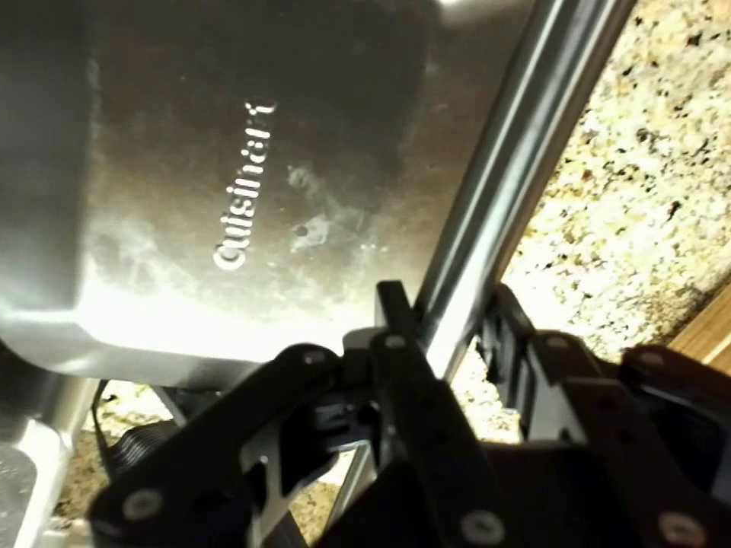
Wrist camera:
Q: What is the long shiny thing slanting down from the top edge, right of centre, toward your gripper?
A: A metal handle bar
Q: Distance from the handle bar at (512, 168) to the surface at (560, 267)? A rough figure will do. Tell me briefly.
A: 0.46 metres or so.
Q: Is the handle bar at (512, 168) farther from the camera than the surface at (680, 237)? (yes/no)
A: No.
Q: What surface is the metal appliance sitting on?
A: A speckled stone countertop
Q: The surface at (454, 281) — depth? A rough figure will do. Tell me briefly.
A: About 0.15 metres from the camera.
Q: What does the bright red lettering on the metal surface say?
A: The lettering isn't red; it is silver and reads "Cuisinart".
